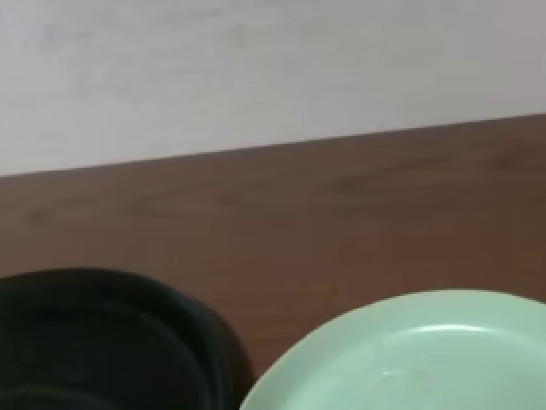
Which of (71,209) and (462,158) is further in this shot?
(71,209)

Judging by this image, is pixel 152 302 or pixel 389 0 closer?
pixel 152 302

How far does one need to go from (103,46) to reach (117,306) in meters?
0.299

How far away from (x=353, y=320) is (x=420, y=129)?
0.309 meters

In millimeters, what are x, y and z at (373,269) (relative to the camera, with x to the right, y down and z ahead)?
(68, 43, 424)

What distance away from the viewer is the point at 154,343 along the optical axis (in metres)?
0.402

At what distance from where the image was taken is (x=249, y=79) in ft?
2.017

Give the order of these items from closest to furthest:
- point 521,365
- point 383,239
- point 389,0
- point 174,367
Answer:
point 521,365 → point 174,367 → point 383,239 → point 389,0

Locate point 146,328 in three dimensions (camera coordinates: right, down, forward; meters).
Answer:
(-0.081, 0.080, 0.418)

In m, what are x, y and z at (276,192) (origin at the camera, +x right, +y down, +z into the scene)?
(0.004, -0.011, 0.554)

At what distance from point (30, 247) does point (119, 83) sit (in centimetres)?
18.6

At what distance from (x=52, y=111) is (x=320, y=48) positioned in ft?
0.971

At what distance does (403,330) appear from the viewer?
0.334 m

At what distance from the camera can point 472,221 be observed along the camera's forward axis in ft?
1.461

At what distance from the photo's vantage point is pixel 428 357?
1.055ft

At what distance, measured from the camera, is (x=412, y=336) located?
1.090 ft

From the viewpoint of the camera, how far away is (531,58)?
54.2 centimetres

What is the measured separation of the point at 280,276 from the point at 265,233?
64 mm

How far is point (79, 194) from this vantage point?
2.148 ft

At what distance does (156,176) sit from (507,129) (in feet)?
1.104

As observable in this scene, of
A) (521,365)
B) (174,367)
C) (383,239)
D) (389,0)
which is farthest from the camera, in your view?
(389,0)

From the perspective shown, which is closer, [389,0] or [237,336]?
[237,336]

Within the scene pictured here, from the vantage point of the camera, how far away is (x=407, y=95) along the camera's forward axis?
0.584 m
